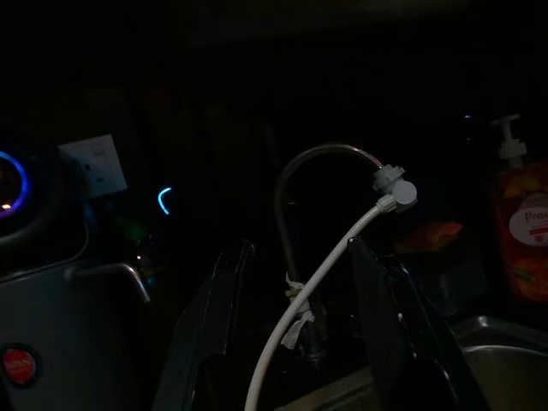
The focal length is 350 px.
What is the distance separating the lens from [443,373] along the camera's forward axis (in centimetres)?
6.2

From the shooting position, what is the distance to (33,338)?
1.115 ft

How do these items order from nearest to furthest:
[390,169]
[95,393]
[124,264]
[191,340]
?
[191,340], [124,264], [95,393], [390,169]

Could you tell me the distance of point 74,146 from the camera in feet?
1.55

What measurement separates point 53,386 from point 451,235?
537mm

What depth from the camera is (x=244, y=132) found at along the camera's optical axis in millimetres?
552

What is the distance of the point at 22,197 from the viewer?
356 millimetres

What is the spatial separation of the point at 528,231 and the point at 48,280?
60.0 centimetres

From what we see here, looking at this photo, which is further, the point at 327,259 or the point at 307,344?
the point at 307,344

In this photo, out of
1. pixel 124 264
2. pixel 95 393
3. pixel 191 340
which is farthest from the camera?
pixel 95 393

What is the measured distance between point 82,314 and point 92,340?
30 millimetres

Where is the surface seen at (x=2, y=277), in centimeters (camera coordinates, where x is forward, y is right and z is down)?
(34.7, -27.5, 7.5)

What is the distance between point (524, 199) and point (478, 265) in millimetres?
133

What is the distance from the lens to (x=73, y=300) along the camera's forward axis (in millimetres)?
357

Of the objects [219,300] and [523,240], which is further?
[523,240]

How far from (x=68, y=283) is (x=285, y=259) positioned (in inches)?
10.70

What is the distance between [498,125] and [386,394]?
57.2 centimetres

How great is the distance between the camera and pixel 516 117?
0.51m

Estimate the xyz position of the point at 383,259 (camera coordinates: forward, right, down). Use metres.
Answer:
(0.089, 0.027, 0.014)

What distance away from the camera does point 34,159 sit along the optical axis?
1.186 ft

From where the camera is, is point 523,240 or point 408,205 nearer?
point 408,205

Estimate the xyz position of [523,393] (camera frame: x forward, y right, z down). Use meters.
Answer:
(0.458, 0.321, 0.250)

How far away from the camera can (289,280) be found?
20.15 inches
